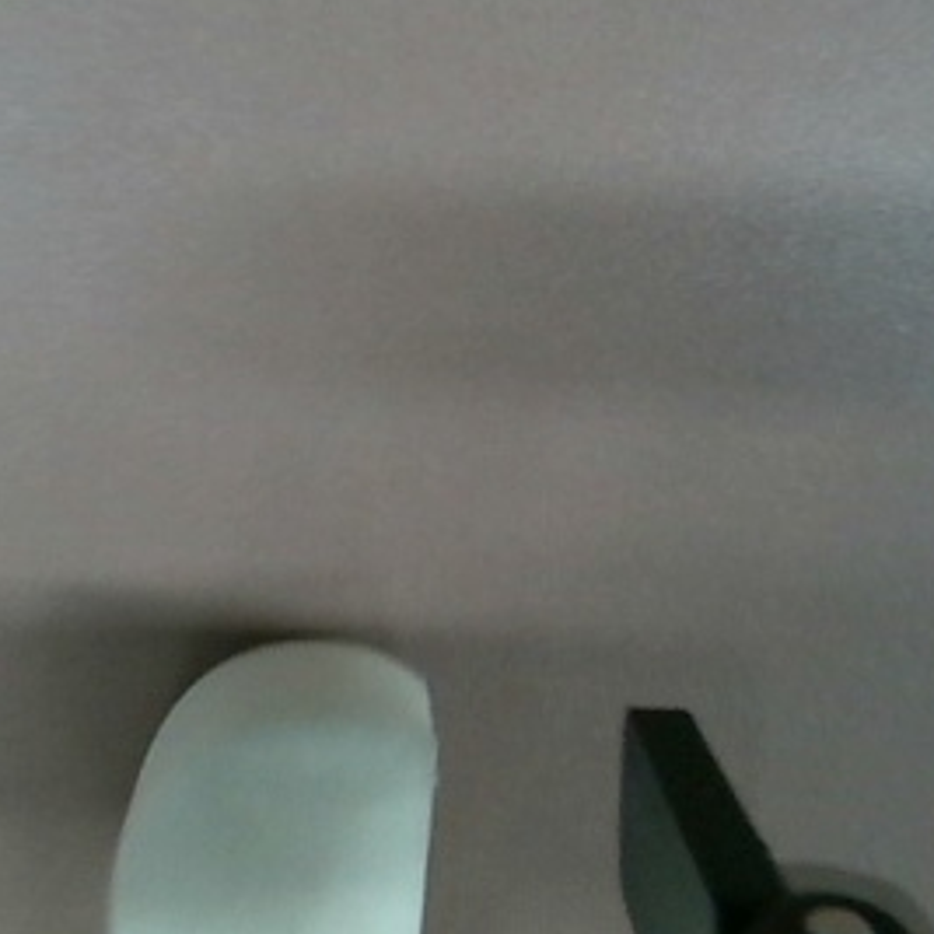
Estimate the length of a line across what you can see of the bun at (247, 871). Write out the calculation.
True size ≈ 4.1 cm
Endpoints: (118, 858), (425, 890)
Size in the image = √((425 − 118)² + (890 − 858)²) = 309 px
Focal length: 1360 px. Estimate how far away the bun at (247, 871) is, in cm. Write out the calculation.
Depth = focal length × true size / size in the image = 1360 × 4.1 / 309 = 18.0 cm
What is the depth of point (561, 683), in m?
0.206
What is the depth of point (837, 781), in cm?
20.7
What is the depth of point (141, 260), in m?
0.201
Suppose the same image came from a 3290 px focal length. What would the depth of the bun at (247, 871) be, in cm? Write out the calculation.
Depth = focal length × true size / size in the image = 3290 × 4.1 / 309 = 43.7 cm
